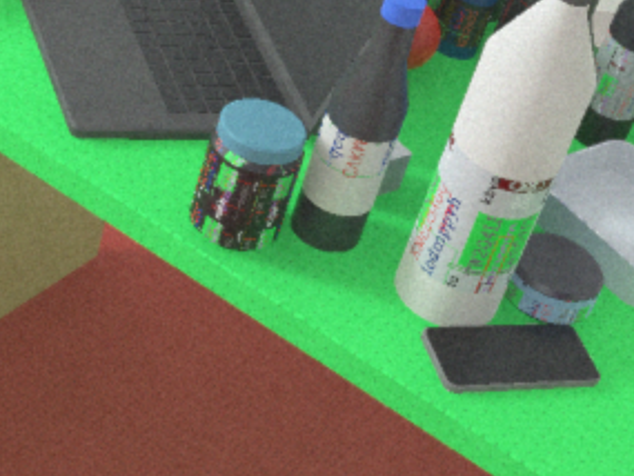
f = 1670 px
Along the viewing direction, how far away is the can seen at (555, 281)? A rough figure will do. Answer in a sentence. The depth of the can seen at (555, 281) is 1.4 m.
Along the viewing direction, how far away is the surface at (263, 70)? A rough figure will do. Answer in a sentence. The depth of the surface at (263, 70) is 1.5 m.
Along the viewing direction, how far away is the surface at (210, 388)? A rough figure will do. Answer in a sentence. The depth of the surface at (210, 388) is 2.2 m.
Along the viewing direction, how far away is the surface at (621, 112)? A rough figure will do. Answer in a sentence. The depth of the surface at (621, 112) is 1.6 m.
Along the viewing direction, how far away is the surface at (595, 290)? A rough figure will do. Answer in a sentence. The depth of the surface at (595, 290) is 1.4 m.
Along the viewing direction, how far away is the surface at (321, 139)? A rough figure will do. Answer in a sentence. The depth of the surface at (321, 139) is 1.3 m.
